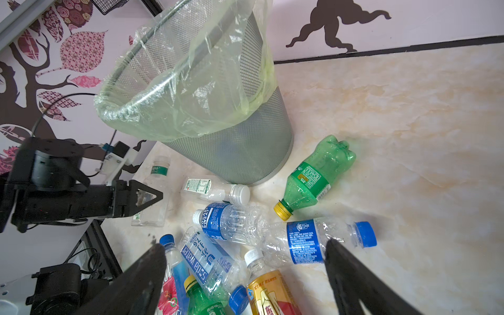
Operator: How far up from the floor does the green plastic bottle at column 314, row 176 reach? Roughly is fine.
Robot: 6 centimeters
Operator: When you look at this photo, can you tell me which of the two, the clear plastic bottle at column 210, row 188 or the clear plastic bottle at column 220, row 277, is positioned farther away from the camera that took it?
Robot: the clear plastic bottle at column 210, row 188
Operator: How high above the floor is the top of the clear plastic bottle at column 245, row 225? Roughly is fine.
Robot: 6 centimeters
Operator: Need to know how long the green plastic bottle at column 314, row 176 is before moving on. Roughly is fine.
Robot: 16 centimeters
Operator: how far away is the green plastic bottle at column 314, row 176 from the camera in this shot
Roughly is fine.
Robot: 28 centimeters
